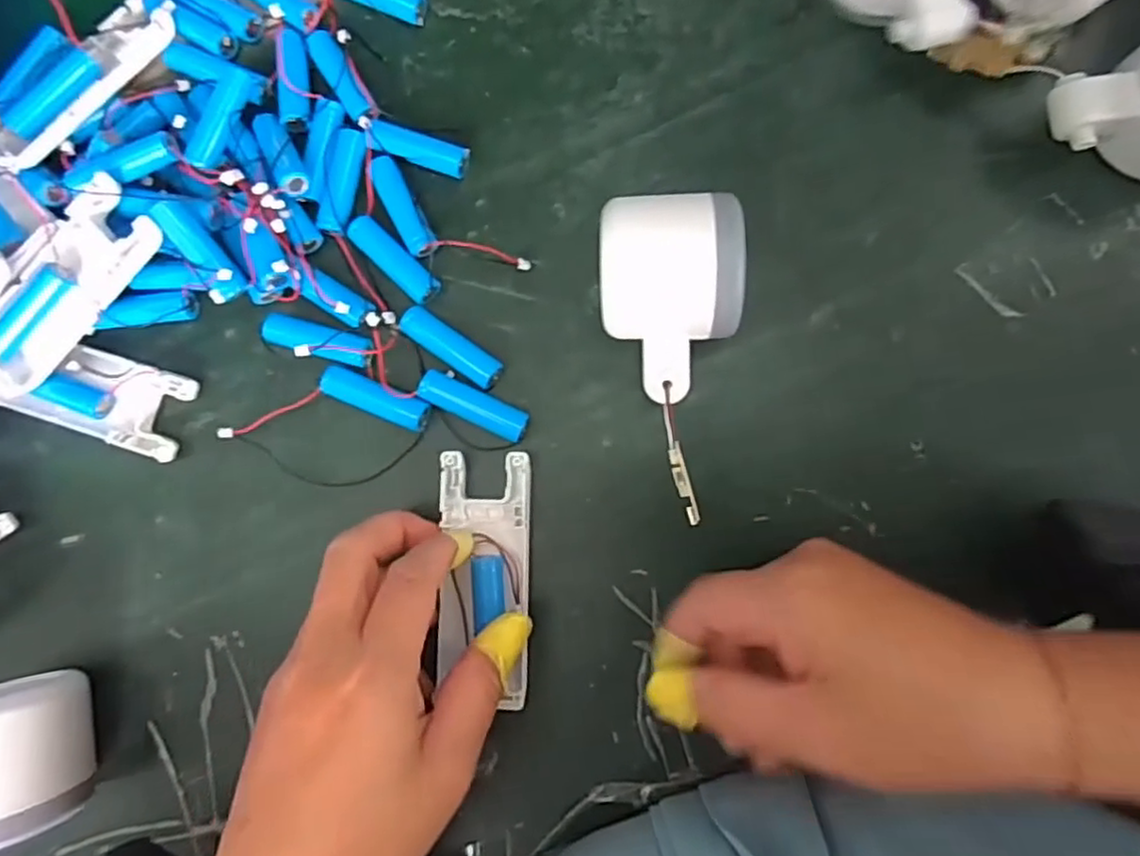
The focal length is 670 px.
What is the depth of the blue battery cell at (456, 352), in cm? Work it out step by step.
Edge pixels: (402, 314), (495, 379)
True size ≈ 5.3 cm
Apparent size = √((495 − 402)² + (379 − 314)²) = 113 px
Distance = focal length × true size / apparent size = 670 × 5.3 / 113 = 31.4 cm
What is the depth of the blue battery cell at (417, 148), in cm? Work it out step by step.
Edge pixels: (365, 128), (467, 163)
True size ≈ 5.2 cm
Apparent size = √((467 − 365)² + (163 − 128)²) = 108 px
Distance = focal length × true size / apparent size = 670 × 5.2 / 108 = 32.3 cm
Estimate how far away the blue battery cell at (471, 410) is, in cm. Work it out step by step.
Edge pixels: (419, 381), (525, 431)
True size ≈ 5.3 cm
Apparent size = √((525 − 419)² + (431 − 381)²) = 117 px
Distance = focal length × true size / apparent size = 670 × 5.3 / 117 = 30.4 cm
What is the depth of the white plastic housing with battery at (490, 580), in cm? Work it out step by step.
Edge pixels: (511, 450), (510, 712)
True size ≈ 11.5 cm
Apparent size = √((511 − 510)² + (712 − 450)²) = 262 px
Distance = focal length × true size / apparent size = 670 × 11.5 / 262 = 29.4 cm
